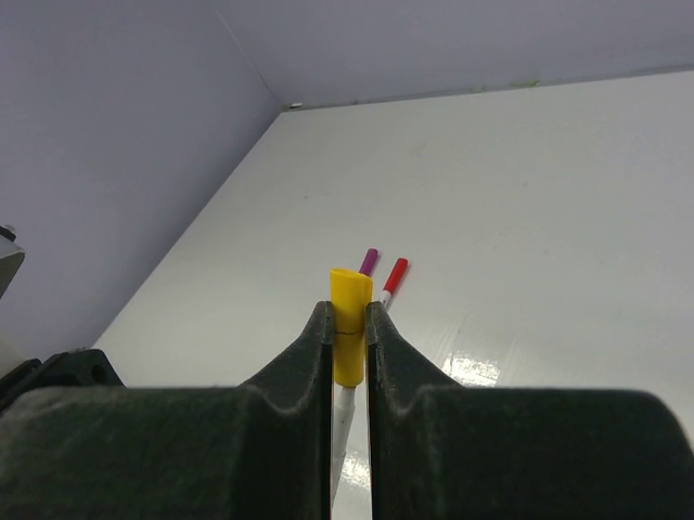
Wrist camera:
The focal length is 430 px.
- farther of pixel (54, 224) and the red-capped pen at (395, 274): pixel (54, 224)
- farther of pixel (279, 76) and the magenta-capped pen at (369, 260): pixel (279, 76)
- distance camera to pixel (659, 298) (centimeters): 32.5
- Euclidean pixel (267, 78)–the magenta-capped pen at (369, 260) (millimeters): 548
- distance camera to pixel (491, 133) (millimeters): 527
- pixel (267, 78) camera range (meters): 0.840
